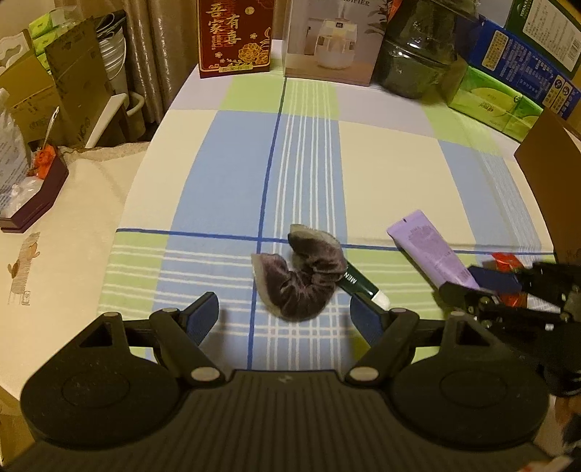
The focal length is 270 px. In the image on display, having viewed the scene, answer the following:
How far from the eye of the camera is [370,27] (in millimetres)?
275

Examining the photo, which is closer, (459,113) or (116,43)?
(459,113)

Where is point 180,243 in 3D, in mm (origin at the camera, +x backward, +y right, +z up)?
(-205, -84, -9)

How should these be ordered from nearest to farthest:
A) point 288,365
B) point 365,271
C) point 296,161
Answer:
point 288,365 < point 365,271 < point 296,161

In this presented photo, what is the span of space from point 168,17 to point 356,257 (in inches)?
54.73

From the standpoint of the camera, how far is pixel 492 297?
0.14 m

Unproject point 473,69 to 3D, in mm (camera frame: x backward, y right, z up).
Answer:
(-297, 302, 259)

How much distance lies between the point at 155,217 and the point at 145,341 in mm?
155

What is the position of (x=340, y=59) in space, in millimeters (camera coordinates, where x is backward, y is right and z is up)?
(-325, 78, 245)

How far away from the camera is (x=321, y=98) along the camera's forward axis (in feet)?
1.08

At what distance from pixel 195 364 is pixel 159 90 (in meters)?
1.58

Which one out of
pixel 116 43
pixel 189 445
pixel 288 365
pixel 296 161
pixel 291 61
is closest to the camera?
pixel 189 445

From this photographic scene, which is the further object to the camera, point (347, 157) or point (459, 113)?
point (459, 113)

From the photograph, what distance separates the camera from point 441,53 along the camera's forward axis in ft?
0.91

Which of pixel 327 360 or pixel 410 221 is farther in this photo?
pixel 410 221

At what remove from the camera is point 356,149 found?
0.924ft

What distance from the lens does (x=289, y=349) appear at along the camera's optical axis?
171 mm

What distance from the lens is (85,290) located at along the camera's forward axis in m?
0.42

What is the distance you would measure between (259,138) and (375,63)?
0.753 ft

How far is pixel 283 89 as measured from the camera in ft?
1.09

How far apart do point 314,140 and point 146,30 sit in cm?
127.0

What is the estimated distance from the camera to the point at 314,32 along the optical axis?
0.936ft

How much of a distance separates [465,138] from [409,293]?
0.963 ft
